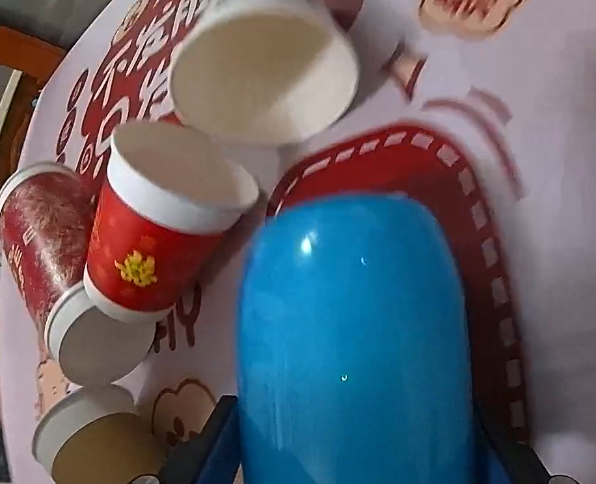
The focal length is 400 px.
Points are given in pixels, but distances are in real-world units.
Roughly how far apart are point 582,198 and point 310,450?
0.111 metres

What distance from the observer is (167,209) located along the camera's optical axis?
141 mm

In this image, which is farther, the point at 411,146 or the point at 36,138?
the point at 36,138

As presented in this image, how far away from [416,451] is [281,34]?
13.9cm

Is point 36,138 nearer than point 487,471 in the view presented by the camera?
No

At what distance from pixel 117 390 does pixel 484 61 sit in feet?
0.772

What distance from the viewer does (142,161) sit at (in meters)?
0.143

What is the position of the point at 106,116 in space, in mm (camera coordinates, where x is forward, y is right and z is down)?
(342, -186, -126)

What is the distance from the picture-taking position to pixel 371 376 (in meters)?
0.079

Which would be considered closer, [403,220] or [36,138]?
[403,220]

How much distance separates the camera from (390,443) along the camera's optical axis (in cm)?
7.5

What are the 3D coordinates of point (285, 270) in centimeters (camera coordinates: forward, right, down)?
(9.3, -0.3, 0.7)

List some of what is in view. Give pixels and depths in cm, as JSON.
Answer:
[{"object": "blue cup", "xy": [354, 395], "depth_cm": 7.9}]

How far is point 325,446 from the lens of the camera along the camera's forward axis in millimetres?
78

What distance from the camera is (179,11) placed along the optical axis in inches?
12.22

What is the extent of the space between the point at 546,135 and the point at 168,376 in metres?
0.212

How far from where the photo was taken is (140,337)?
0.206 meters

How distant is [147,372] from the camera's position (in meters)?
0.218
